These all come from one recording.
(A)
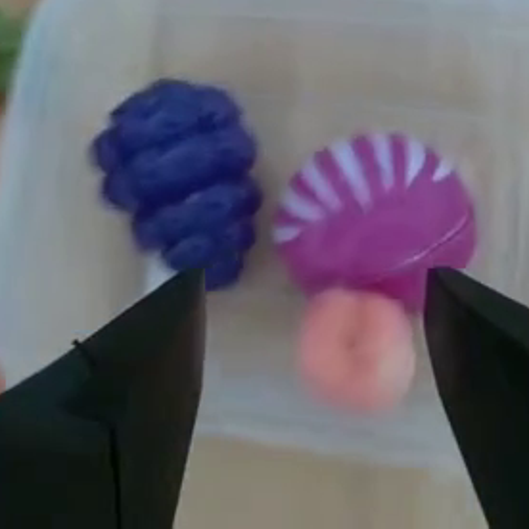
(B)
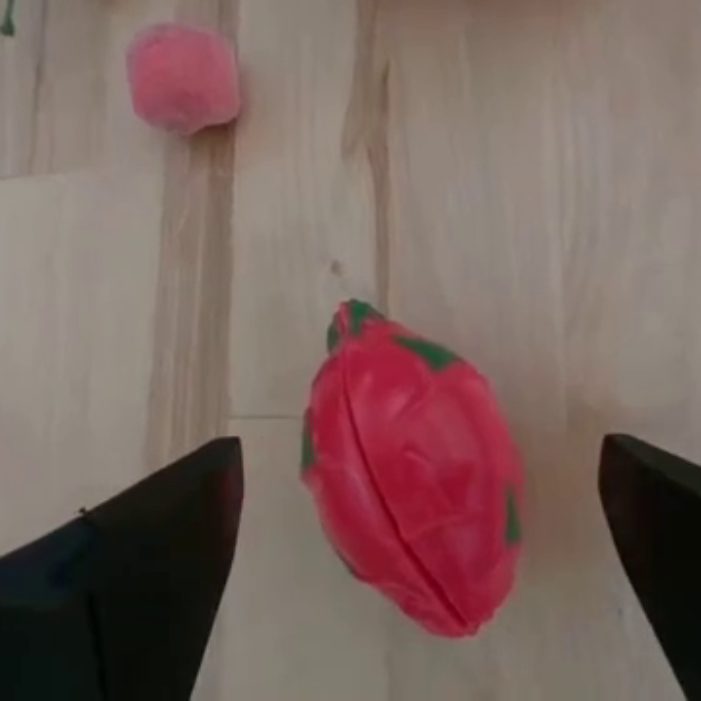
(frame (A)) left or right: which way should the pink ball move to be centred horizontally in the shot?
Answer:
Left
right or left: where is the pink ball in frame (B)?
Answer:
Left
